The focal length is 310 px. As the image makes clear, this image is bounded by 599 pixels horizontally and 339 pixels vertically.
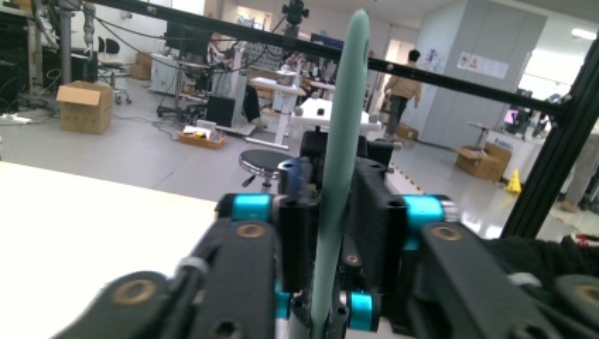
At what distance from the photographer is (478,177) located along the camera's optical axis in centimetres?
434.3

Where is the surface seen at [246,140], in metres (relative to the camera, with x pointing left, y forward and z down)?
(0.602, 3.475, -0.323)

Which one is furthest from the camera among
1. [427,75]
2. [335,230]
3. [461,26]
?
[461,26]

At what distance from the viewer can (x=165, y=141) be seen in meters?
2.81

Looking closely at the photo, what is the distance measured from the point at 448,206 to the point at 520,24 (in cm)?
655.4

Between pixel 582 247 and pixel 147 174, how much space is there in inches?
87.04

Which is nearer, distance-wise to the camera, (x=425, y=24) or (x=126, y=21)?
(x=126, y=21)

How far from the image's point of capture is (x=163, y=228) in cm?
47.4

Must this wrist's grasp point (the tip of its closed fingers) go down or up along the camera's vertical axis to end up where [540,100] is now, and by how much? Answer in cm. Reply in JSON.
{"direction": "up", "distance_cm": 23.8}

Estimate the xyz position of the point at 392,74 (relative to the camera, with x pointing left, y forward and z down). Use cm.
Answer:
(-30.9, 102.7, -31.9)

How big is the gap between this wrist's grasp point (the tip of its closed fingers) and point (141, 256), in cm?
37.9

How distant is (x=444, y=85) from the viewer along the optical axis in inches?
40.57

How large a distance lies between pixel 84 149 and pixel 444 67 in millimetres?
5248

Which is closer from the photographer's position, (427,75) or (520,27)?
(427,75)

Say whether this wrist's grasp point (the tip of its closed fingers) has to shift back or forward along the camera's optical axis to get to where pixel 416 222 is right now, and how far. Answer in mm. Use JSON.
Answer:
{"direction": "back", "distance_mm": 37}

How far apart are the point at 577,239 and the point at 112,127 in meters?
3.27

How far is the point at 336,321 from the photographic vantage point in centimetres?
12.7

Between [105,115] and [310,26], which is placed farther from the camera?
[310,26]

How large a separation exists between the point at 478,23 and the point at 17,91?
20.307 ft

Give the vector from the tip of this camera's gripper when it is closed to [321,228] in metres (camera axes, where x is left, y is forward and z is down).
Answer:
(0.003, -0.019, 0.011)

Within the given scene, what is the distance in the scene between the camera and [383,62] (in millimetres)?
1013

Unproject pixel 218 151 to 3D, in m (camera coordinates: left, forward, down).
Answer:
(0.767, 2.891, -0.162)

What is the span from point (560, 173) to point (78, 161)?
2560mm

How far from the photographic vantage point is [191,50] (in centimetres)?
344.5

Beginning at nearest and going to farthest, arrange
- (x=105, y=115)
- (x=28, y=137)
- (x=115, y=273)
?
(x=115, y=273) → (x=28, y=137) → (x=105, y=115)

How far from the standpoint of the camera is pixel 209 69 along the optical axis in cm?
353.7

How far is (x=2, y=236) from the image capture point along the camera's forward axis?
37.9 cm
